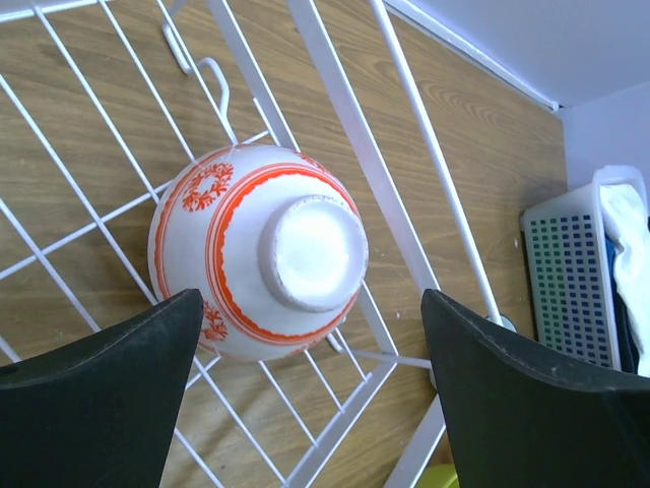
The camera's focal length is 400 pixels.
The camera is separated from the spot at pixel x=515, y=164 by fifty-five centimetres.
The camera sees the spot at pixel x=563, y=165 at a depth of sixty-eight centimetres.
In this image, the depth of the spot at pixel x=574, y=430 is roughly six centimetres.
